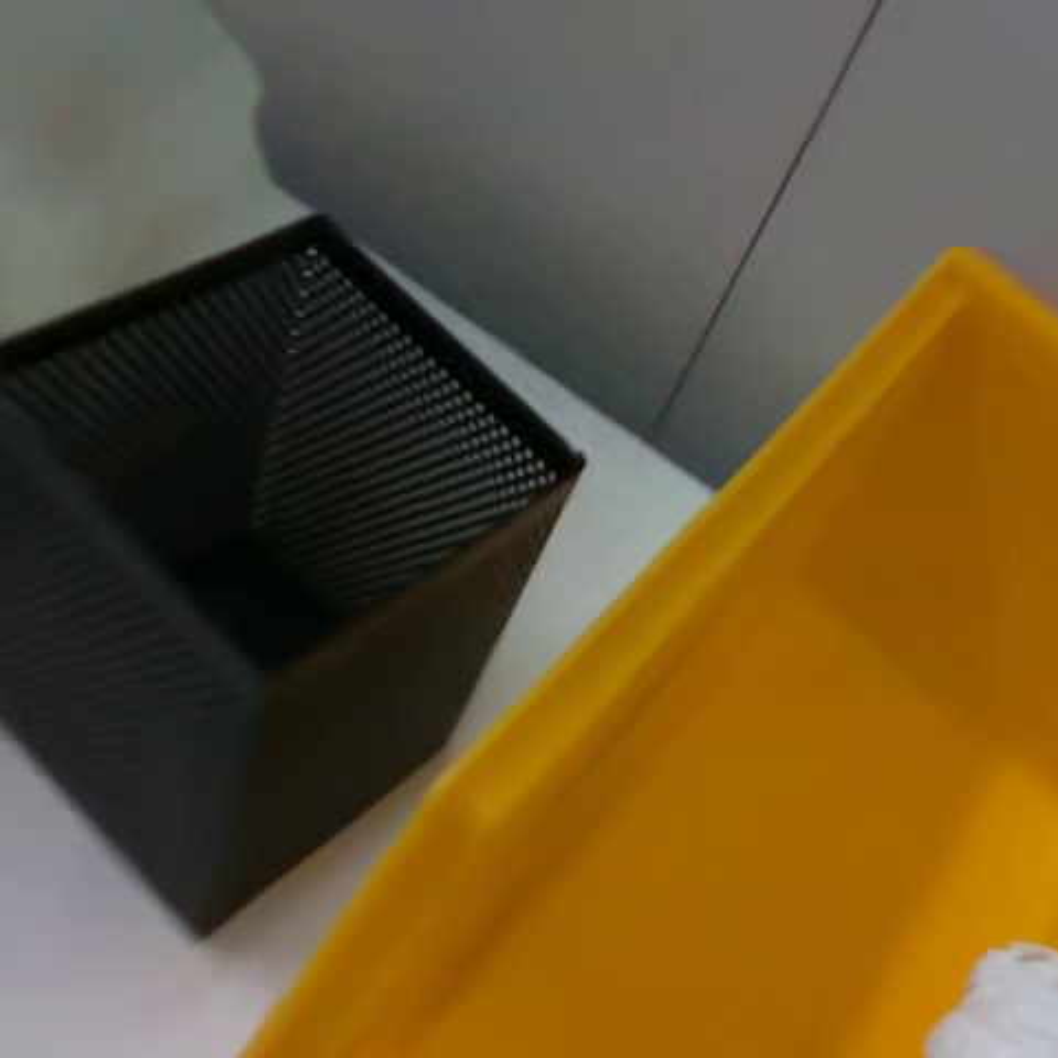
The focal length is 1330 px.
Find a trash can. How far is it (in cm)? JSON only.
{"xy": [281, 508], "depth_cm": 31.4}
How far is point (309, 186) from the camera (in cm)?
43.7
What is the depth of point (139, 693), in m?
0.233
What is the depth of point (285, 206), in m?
0.345
